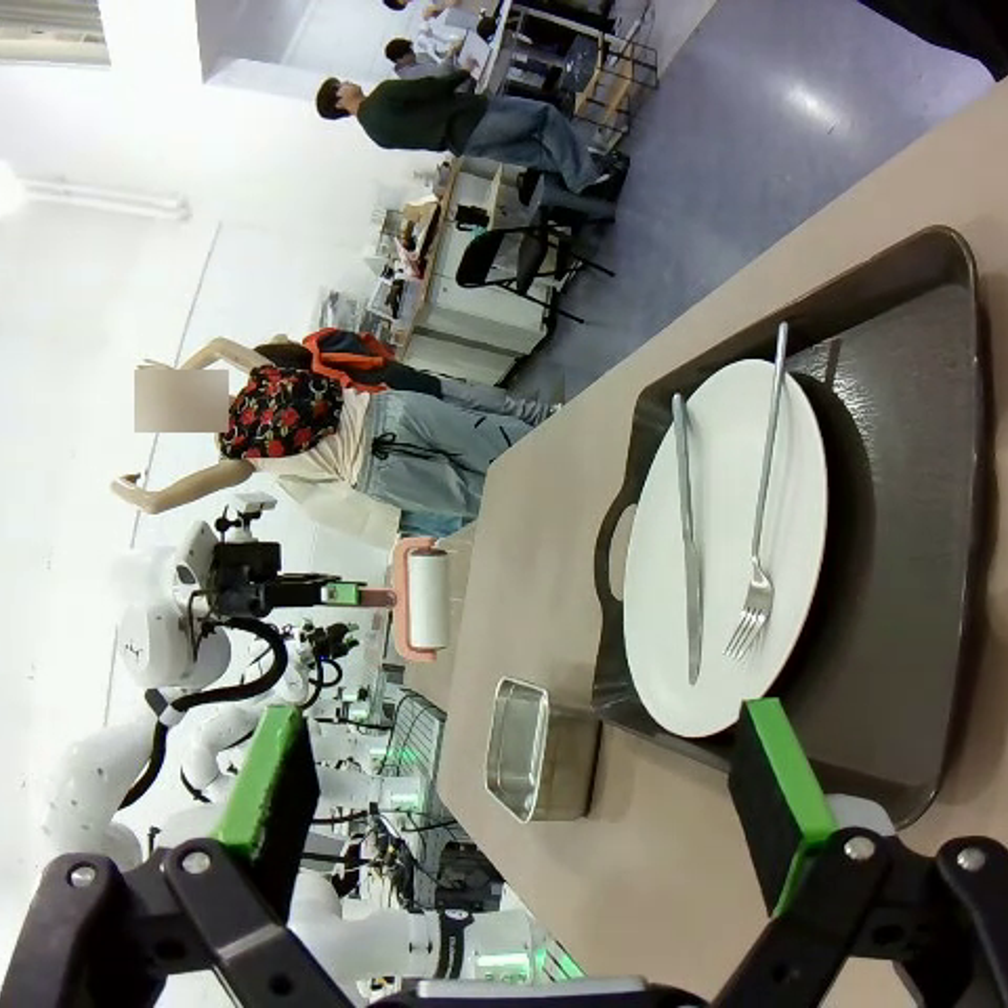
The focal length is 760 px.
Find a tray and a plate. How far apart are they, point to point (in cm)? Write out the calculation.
Tray: pixel (885, 337), depth ≈ 39.3 cm
Plate: pixel (731, 408), depth ≈ 52.0 cm
Difference in the image plane ≈ 6.6 cm
Depth difference = 52.0 - 39.3 = 12.7 cm
Total distance = sqrt(difference in the image plane^2 + depth difference^2) = sqrt(6.6^2 + 12.7^2) = 14.3 cm
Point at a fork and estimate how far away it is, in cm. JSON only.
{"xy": [754, 614], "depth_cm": 45.2}
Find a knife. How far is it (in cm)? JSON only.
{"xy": [679, 410], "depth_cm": 57.7}
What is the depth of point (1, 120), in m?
3.083
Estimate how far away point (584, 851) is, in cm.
64.5
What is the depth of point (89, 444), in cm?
373.7
